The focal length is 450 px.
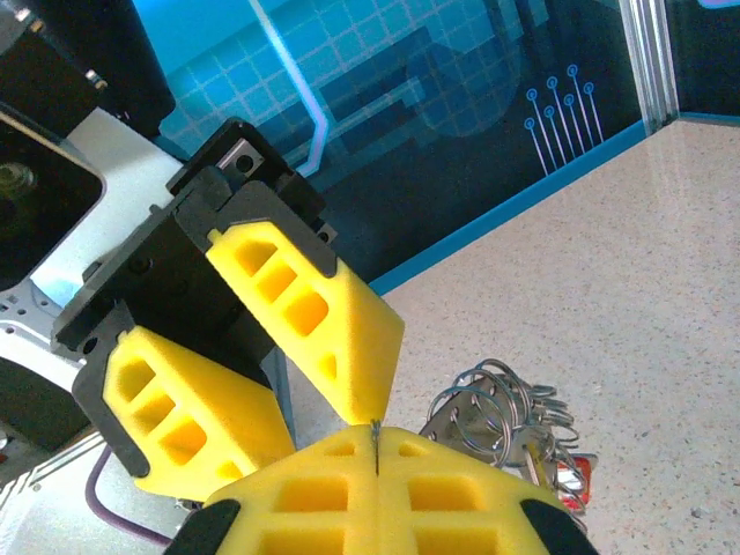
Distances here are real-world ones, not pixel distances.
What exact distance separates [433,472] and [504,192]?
750 millimetres

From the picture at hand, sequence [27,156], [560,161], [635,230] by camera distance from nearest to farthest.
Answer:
1. [27,156]
2. [635,230]
3. [560,161]

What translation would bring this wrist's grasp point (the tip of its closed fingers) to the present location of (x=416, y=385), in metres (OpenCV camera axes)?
(0.049, 0.082, 0.416)

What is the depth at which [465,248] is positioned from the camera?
2.280 feet

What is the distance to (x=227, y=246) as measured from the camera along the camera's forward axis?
0.398ft

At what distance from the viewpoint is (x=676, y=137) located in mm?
655

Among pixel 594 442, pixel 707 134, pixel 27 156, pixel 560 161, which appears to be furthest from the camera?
pixel 560 161

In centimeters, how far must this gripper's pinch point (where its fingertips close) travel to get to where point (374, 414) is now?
1.2

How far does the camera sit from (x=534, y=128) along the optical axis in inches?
28.78

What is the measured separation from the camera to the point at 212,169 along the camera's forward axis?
0.139m

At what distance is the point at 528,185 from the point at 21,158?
76.3cm

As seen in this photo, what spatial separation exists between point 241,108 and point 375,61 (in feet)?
0.652

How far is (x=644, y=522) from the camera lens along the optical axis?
303 mm

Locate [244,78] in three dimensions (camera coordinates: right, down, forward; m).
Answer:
(-0.172, -0.275, 0.607)

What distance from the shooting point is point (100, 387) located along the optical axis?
0.120 metres

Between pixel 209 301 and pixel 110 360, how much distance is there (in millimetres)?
40

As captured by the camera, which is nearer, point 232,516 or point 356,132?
point 232,516

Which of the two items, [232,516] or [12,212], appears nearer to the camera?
[232,516]

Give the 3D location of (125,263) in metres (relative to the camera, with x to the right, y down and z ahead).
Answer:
(-0.073, -0.006, 0.134)

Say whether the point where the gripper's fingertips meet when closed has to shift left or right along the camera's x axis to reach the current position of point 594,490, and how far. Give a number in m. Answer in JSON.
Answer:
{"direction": "right", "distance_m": 0.164}

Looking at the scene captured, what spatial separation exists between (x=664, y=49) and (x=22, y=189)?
85.3 centimetres

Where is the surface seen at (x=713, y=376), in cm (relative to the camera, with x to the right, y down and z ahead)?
(27.3, 7.5, 35.7)

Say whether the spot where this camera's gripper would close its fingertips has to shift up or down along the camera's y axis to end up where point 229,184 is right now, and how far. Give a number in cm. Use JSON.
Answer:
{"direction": "up", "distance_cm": 6.3}

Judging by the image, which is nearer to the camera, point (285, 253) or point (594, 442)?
point (285, 253)

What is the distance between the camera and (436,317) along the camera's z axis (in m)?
0.591

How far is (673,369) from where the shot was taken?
378 millimetres

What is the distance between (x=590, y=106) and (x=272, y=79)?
0.509m
